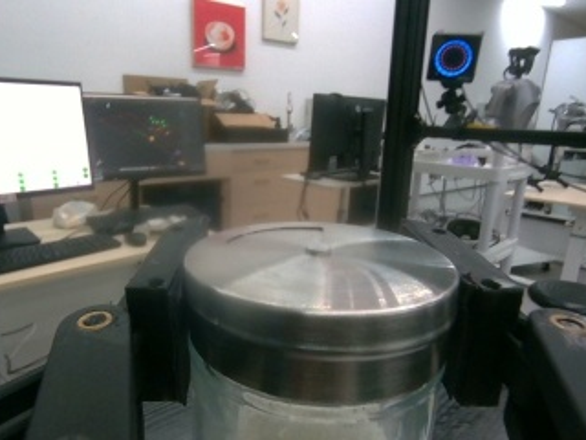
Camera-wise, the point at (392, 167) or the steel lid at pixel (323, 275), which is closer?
steel lid at pixel (323, 275)
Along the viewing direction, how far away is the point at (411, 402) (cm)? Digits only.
7.2
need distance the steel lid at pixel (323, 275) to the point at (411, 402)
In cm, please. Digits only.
2.7
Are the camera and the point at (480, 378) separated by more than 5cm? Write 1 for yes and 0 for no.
1
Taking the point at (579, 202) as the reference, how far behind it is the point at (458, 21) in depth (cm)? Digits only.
238.3
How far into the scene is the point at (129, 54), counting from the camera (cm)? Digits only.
263.3
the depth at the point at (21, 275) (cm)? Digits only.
98.2
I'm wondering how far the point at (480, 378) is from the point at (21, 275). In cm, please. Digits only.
117.7
